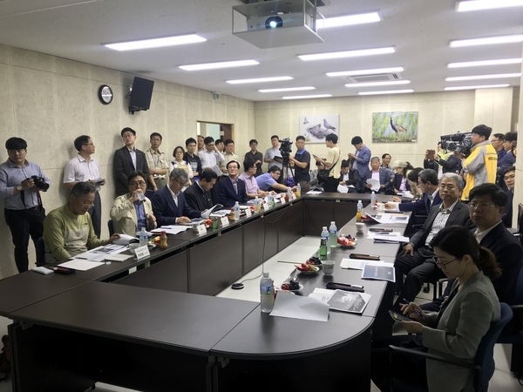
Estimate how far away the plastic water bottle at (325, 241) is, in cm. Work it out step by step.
Endpoints: (324, 226), (324, 257)
Physical size ≈ 22.0 cm
Size in the image = 257 - 226 = 31 px
Focal length ≈ 400 px
Distance = focal length × physical size / size in the image = 400 × 22.0 / 31 = 283.9 cm
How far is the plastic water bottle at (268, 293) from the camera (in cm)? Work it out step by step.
Endpoints: (267, 272), (267, 313)
Physical size ≈ 19.6 cm
Size in the image = 313 - 272 = 41 px
Distance = focal length × physical size / size in the image = 400 × 19.6 / 41 = 191.2 cm
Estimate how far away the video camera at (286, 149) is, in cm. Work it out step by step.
Endpoints: (285, 138), (285, 159)
Physical size ≈ 35.3 cm
Size in the image = 159 - 138 = 21 px
Distance = focal length × physical size / size in the image = 400 × 35.3 / 21 = 672.4 cm
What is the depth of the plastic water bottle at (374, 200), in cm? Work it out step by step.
Endpoints: (373, 190), (373, 208)
Physical size ≈ 23.2 cm
Size in the image = 208 - 190 = 18 px
Distance = focal length × physical size / size in the image = 400 × 23.2 / 18 = 515.6 cm
